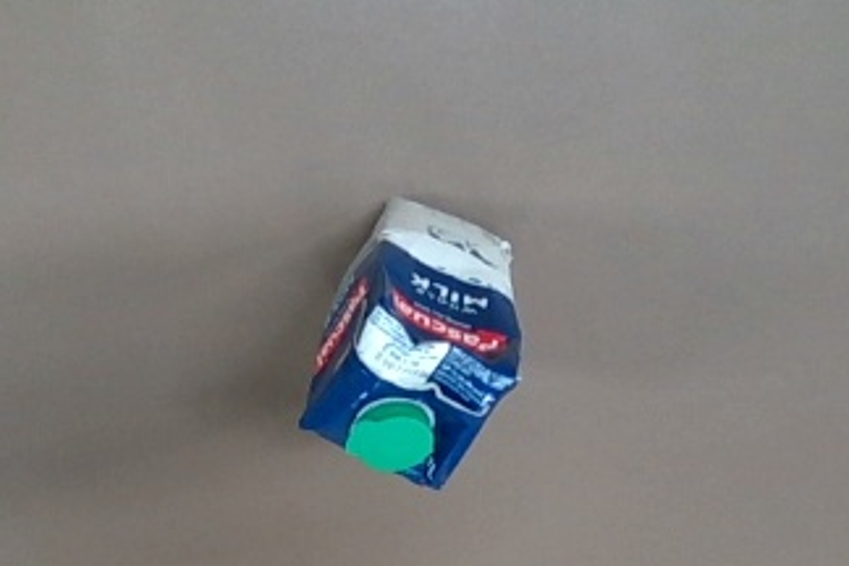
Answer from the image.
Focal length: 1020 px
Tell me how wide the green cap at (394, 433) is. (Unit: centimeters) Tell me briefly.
A grasp on the green cap at (394, 433) requires a jaw opening of about 3.3 centimeters.
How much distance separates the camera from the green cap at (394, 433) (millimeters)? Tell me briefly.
The green cap at (394, 433) appears at a camera distance of 398 millimeters.
